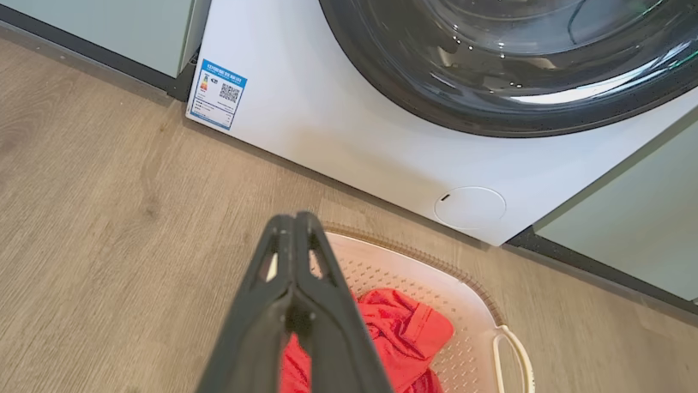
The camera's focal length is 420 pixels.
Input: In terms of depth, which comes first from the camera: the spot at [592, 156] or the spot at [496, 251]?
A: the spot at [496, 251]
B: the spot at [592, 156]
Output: B
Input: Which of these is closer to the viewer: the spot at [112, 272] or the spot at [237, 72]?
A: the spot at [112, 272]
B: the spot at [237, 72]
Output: A
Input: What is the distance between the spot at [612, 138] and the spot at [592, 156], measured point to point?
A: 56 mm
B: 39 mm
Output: B
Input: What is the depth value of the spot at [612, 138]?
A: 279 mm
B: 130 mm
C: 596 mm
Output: C
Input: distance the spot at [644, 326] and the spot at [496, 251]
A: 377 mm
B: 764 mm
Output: A
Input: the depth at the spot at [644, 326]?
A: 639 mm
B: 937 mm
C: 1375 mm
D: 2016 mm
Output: B
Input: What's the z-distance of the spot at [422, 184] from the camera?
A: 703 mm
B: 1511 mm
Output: A
